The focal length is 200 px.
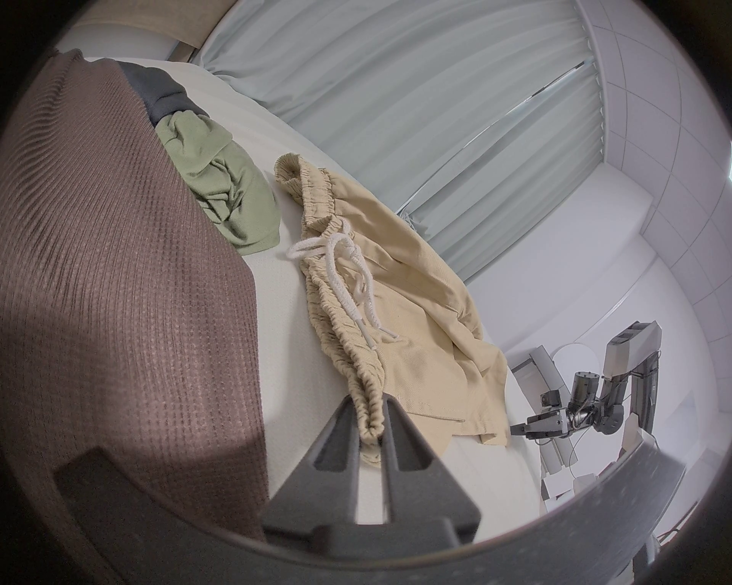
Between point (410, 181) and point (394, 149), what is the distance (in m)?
0.237

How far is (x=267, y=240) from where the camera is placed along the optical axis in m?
0.127

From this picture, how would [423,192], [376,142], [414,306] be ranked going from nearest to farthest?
[414,306] → [376,142] → [423,192]

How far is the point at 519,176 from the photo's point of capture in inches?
47.09

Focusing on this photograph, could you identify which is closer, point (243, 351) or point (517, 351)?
point (243, 351)

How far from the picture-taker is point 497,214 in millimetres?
1459

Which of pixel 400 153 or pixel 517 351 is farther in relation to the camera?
pixel 517 351

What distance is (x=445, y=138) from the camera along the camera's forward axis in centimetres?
93.8

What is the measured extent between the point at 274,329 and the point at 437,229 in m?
1.602

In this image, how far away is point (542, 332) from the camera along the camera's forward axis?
66.70 inches

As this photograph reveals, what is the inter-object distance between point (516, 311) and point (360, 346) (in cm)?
237.6

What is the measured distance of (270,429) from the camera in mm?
69

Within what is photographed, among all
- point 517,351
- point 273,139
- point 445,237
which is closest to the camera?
point 273,139

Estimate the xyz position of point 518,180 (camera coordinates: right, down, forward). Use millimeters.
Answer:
(1245, -919, 1223)

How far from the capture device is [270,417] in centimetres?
7.3

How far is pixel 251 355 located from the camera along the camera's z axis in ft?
0.245

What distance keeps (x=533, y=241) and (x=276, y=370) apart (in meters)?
2.538

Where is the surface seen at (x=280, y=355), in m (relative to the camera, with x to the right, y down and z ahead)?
(-0.044, 0.032, 0.095)

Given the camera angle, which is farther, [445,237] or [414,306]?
[445,237]

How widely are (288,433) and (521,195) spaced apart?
209.4 cm

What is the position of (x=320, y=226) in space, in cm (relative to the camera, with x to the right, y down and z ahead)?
(-3.9, -5.8, 16.5)

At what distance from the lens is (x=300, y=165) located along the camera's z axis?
17.4 centimetres
